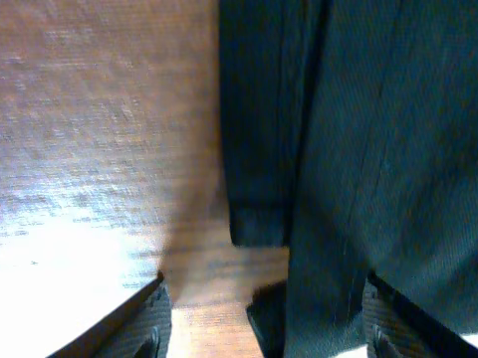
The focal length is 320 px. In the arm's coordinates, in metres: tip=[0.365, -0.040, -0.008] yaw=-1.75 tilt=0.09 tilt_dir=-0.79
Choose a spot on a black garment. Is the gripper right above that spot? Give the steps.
Black garment: pixel (403, 103)
Spot straight below the gripper: (265, 285)
Error right in the picture ≈ 0.033 m
Error up in the picture ≈ 0.056 m
Picture right, in the arm's axes = (cos(yaw), sin(yaw)) = (cos(-1.75), sin(-1.75)) = (-0.178, -0.984)
Picture up, in the arm's axes = (-sin(yaw), cos(yaw)) = (0.984, -0.178)
Move = error right × picture right + error up × picture up = 0.033 × (-0.178, -0.984) + 0.056 × (0.984, -0.178) = (0.049, -0.042) m
Goal = tip + move = (0.365, -0.040) + (0.049, -0.042) = (0.414, -0.082) m
Length of the move = √(0.049² + (-0.042)²) = 0.065 m
Lined up (within 0.02 m)? 0.065 ≥ 0.02, so no
